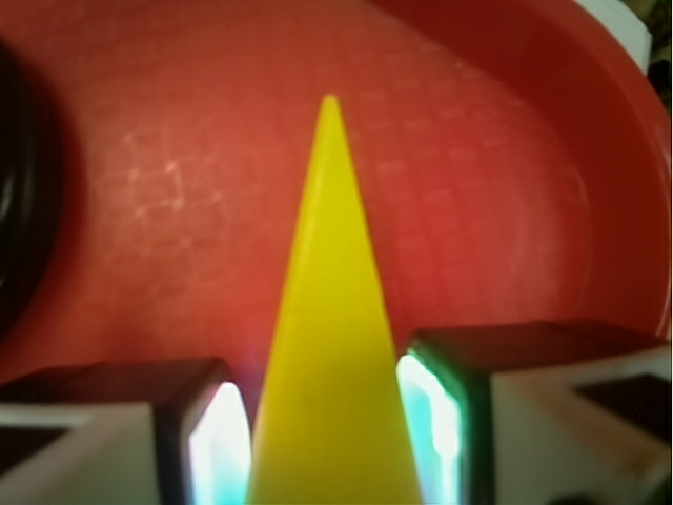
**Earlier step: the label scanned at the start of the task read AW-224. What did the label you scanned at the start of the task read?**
AW-224

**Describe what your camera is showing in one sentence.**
A yellow, pointed, wedge-like piece lies between two gripper fingers above a red surface with a textured grid pattern, with a dark rounded object at the left edge.

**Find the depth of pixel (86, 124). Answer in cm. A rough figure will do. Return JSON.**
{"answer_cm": 7}

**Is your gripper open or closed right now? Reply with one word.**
Open

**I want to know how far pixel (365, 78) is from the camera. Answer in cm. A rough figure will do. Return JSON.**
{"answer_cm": 7}

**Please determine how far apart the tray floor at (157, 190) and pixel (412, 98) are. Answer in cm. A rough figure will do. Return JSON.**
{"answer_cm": 6}

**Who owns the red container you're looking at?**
I can't tell who owns it from the photo.

